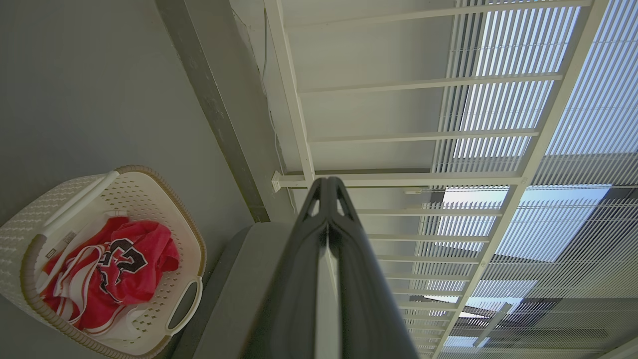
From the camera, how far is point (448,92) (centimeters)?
Roughly 87.8 centimeters from the viewpoint.

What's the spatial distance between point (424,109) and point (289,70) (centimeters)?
About 59.6 centimeters apart.

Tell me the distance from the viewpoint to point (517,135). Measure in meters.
I'd say 0.835 meters.

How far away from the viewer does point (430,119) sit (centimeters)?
I'd say 102.8 centimeters.

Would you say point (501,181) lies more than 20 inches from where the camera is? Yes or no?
yes

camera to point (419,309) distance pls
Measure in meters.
That's 1.539 meters.

